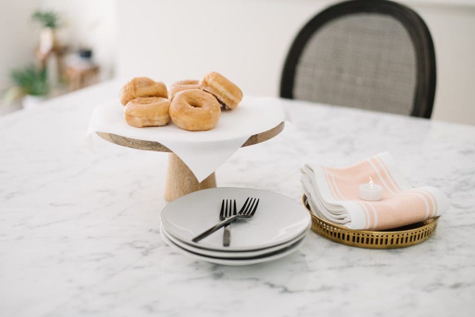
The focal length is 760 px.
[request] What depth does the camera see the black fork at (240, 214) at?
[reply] Close to 44.9 inches.
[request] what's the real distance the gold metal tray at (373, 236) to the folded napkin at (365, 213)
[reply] 1.5 inches or so.
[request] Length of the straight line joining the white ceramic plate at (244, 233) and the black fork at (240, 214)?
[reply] They're about 1.6 inches apart.
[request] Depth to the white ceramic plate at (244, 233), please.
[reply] Estimated at 43.7 inches.
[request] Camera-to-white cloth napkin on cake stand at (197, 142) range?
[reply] The white cloth napkin on cake stand at (197, 142) sits about 45.6 inches away.
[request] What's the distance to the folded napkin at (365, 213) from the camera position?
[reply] I'd say 44.4 inches.
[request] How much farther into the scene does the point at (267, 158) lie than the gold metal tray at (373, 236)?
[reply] 15.5 inches more distance.
